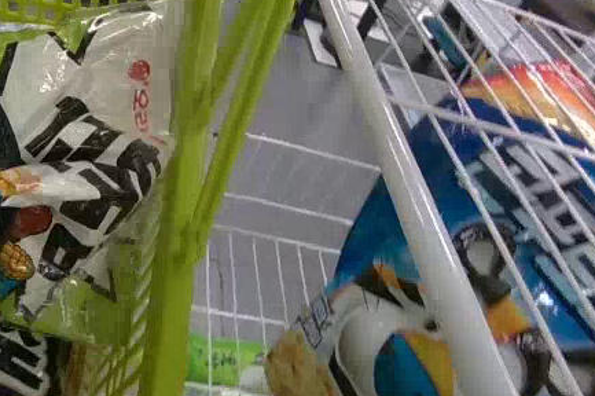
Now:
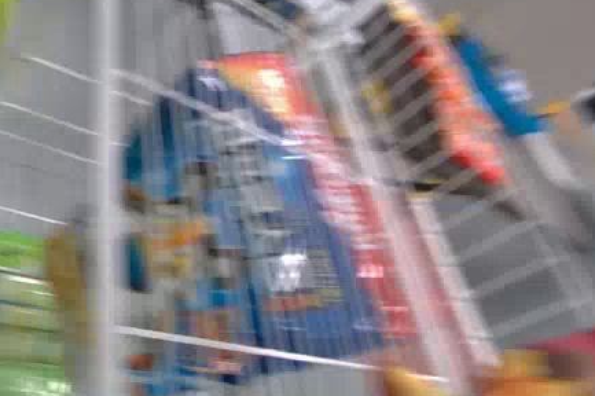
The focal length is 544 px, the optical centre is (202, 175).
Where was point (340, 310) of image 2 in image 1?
out of view
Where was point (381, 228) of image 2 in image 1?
out of view
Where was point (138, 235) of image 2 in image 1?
[401, 336]
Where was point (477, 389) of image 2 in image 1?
out of view
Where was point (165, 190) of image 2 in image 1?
hidden
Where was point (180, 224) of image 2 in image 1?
hidden
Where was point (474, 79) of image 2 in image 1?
out of view
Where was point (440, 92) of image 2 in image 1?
out of view
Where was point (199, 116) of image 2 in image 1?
[463, 161]
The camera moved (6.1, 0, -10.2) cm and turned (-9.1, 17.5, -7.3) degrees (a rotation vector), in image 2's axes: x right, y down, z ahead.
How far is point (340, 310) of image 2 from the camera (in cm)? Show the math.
Same point in image 1: out of view, so can't triangulate
Depth by eye: about 39.1 cm
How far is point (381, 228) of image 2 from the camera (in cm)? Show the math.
Same point in image 1: out of view, so can't triangulate
Depth by eye: about 43.6 cm
